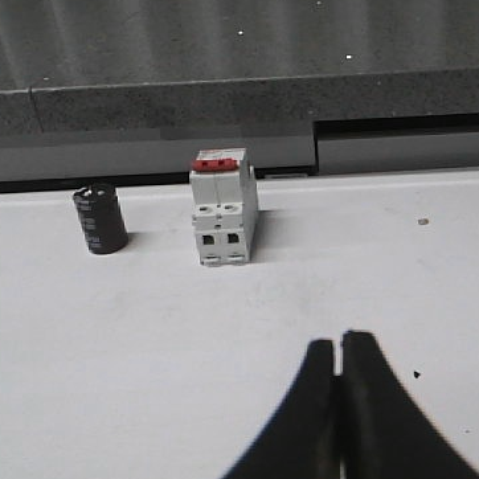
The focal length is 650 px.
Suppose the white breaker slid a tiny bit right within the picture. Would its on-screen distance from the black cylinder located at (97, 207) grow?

yes

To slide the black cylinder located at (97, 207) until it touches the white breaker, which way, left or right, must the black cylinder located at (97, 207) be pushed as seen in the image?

right

